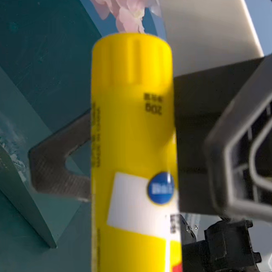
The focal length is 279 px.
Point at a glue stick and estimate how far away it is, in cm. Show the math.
Location: (131, 104)
Edge pixels: (90, 196), (177, 196)
Size in pixels = 177 - 90 = 87 px
True size ≈ 2.4 cm
Depth = focal length · true size / size in pixels = 279 · 2.4 / 87 = 7.7 cm
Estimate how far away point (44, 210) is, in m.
0.321
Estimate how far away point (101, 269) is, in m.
0.072
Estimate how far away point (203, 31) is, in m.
0.136
